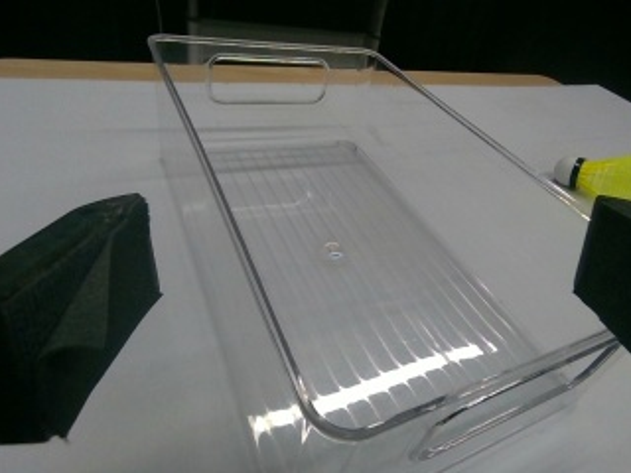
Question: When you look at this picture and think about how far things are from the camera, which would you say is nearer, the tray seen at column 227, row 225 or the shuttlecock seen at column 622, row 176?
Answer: Should be the tray.

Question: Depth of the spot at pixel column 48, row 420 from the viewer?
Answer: Maybe 6 cm.

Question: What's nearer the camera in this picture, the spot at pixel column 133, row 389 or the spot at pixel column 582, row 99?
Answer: It's the spot at pixel column 133, row 389.

